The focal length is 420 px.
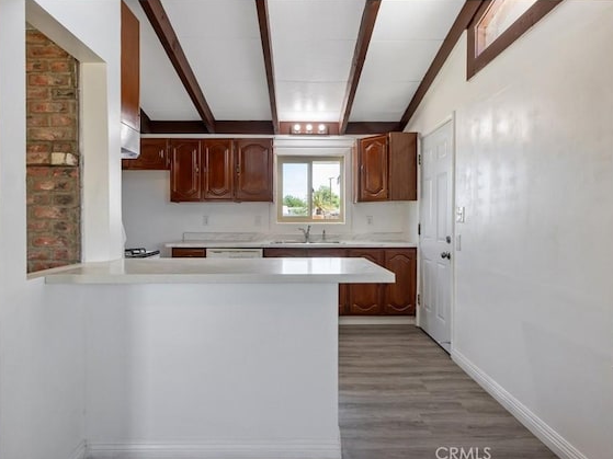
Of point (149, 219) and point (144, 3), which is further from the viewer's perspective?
point (149, 219)

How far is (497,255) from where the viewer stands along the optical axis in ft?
8.87

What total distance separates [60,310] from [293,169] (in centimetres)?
369

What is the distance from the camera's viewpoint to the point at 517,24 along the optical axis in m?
2.50

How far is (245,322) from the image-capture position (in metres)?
1.99

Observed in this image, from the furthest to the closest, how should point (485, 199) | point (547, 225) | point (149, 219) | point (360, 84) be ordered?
point (149, 219)
point (360, 84)
point (485, 199)
point (547, 225)

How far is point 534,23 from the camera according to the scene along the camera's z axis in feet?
7.56

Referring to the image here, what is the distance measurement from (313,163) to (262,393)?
3.63m

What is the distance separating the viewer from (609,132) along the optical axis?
1.74m

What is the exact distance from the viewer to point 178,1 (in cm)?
318

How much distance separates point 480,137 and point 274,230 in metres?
2.82

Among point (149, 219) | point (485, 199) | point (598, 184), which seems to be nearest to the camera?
point (598, 184)

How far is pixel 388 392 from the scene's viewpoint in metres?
2.78

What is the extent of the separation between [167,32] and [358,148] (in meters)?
2.38

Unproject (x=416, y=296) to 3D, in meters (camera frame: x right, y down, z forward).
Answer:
(1.18, 0.72, 4.55)

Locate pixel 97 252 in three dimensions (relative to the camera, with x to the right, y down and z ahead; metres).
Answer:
(-1.10, 0.12, 2.20)

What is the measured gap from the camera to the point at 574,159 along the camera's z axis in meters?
1.97

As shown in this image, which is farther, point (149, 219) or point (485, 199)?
point (149, 219)

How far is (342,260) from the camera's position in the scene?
241 cm

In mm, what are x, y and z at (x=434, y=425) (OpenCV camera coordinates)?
(712, 1090, 2343)

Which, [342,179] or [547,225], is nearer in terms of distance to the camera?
[547,225]

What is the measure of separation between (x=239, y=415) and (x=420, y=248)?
9.86 ft

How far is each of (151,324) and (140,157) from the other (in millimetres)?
3303
